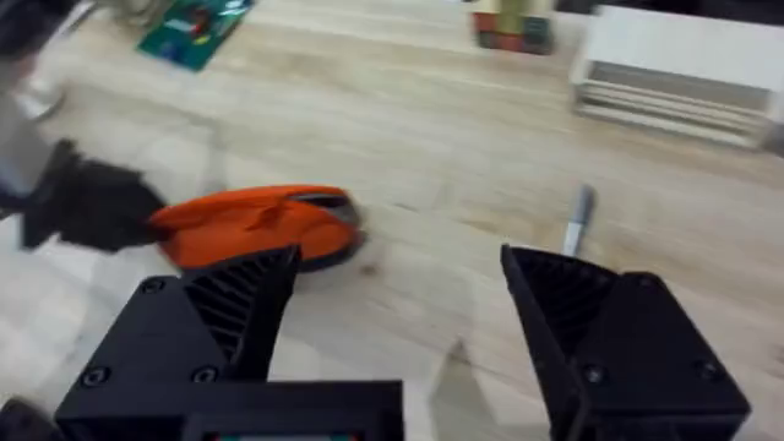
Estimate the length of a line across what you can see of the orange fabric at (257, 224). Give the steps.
Actual size ≈ 18.7 cm
Endpoints: (172, 231), (339, 219)
Size in the image = √((339 - 172)² + (231 - 219)²) = 167 px
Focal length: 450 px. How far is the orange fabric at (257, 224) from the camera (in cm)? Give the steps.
Distance from the camera = focal length · actual size / size in the image = 450 · 18.7 / 167 = 50.4 cm
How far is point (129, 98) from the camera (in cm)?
72.3
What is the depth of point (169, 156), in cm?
64.5
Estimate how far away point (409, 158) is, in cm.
54.0
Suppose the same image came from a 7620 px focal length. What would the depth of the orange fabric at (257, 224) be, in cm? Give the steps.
Distance from the camera = focal length · actual size / size in the image = 7620 · 18.7 / 167 = 853.3 cm
